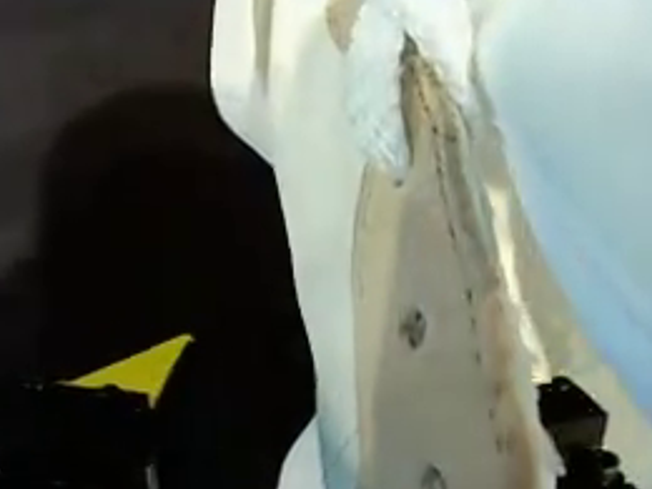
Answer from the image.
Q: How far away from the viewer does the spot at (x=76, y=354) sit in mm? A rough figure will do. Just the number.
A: 136
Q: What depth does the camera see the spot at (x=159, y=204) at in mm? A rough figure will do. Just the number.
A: 143
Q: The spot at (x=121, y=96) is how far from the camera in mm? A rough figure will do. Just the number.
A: 140
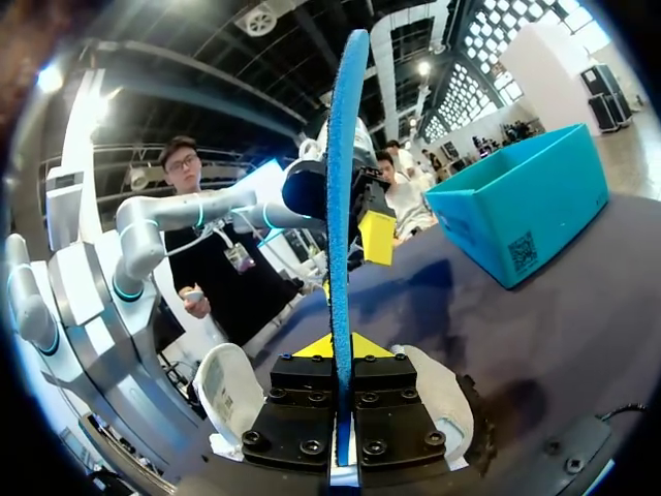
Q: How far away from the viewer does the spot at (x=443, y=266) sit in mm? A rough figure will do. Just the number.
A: 432
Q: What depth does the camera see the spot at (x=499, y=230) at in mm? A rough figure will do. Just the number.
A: 211
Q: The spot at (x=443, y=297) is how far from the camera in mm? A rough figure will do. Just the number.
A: 330
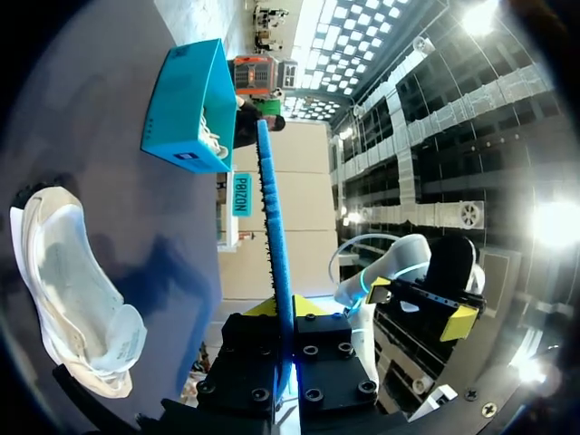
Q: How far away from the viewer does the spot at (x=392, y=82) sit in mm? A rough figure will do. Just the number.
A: 4322
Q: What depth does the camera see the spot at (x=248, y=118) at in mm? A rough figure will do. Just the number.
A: 1736
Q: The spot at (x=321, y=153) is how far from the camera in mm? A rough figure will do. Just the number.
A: 2489
